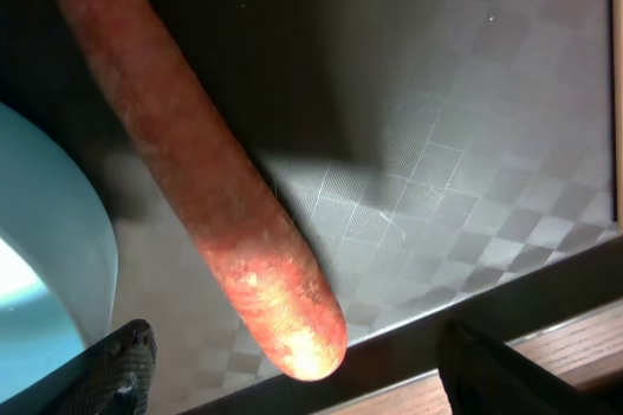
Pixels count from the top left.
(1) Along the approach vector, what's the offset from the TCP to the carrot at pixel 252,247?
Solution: Approximately 0.009 meters.
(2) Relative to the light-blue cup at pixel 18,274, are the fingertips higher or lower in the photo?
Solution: Lower.
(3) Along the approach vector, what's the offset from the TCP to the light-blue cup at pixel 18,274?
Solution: Approximately 0.032 meters.
